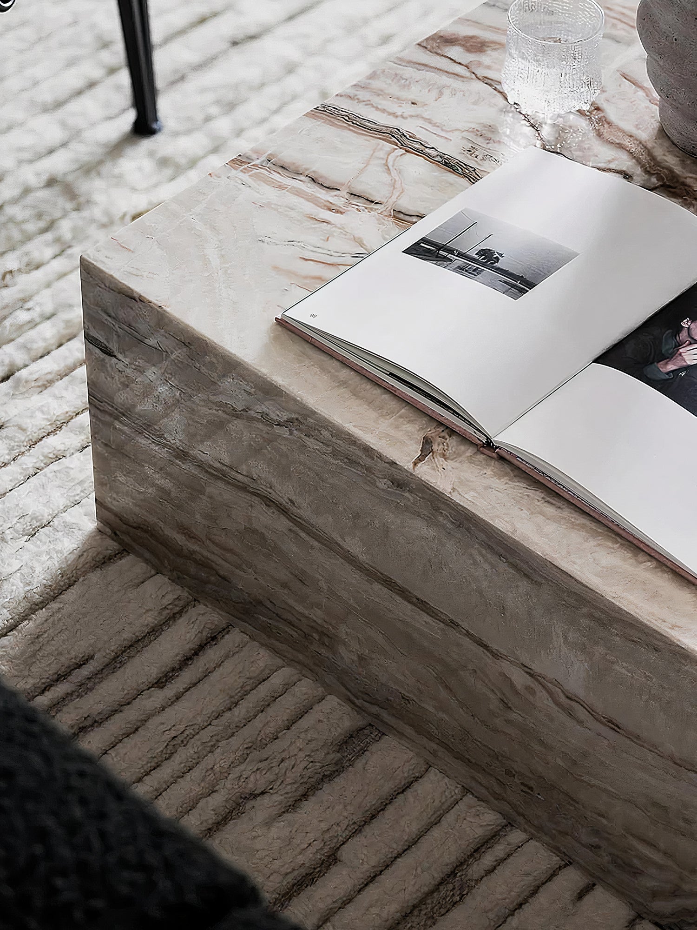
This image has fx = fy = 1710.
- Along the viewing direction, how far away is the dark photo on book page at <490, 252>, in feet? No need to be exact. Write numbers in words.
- Four feet.
